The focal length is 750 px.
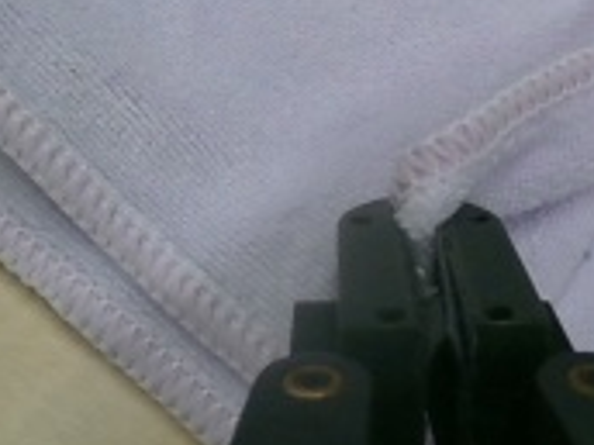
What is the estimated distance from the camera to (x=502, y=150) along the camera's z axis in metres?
0.126

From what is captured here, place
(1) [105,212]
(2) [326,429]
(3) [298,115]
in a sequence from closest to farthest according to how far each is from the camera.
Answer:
(2) [326,429], (1) [105,212], (3) [298,115]

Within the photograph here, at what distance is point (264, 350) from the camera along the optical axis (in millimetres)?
102

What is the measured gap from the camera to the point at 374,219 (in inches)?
4.19

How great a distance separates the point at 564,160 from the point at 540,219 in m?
0.012

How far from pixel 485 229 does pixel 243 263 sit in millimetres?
35

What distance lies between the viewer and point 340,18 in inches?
5.81

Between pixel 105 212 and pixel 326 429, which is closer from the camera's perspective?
pixel 326 429

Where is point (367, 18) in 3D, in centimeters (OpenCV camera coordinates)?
(1.5, -4.1, 15.0)

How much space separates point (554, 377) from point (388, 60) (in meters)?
0.090

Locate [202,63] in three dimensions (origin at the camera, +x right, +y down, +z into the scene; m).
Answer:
(-0.016, -0.028, 0.131)

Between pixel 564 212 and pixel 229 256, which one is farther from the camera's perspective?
pixel 564 212

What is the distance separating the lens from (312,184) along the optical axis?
0.407ft

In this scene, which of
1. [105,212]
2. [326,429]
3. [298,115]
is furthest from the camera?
[298,115]

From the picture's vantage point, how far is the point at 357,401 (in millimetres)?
67

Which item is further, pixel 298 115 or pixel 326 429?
pixel 298 115

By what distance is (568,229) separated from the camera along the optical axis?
144 mm

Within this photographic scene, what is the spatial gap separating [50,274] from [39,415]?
2.0cm

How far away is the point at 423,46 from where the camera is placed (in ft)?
0.493

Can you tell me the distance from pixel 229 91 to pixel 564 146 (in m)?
0.063

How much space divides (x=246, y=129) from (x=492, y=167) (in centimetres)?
4.2

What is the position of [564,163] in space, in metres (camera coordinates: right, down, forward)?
(0.051, -0.011, 0.138)

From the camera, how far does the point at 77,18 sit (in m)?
0.126
